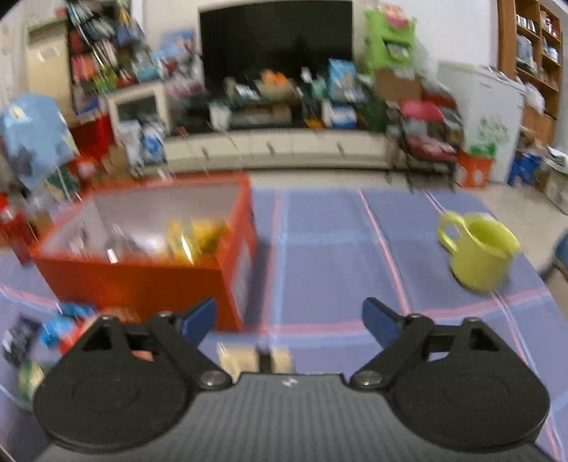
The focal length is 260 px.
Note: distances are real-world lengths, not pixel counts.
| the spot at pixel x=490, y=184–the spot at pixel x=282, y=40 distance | 1.8 m |
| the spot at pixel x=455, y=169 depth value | 1.5 m |
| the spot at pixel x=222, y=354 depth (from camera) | 0.2 m |
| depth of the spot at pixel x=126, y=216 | 0.4 m |
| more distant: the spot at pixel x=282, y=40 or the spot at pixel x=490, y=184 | The spot at pixel x=490, y=184 |
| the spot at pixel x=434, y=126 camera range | 1.3 m |
